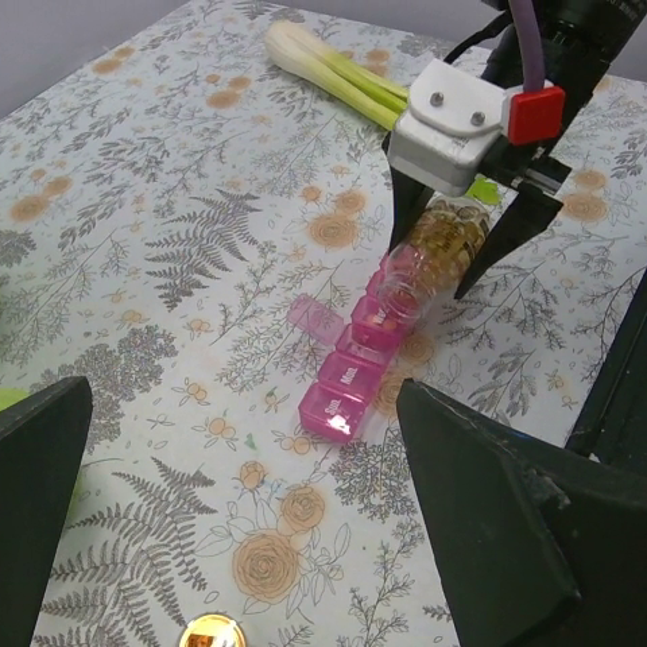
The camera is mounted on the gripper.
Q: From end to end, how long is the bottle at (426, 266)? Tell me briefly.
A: Judging from the image, the bottle at (426, 266) is about 9.6 cm long.
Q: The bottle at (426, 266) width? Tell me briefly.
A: Width-wise, the bottle at (426, 266) comes in at 4.5 cm.
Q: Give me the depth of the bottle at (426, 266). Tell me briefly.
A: From the viewpoint of this photo, the bottle at (426, 266) is 34.7 cm away.
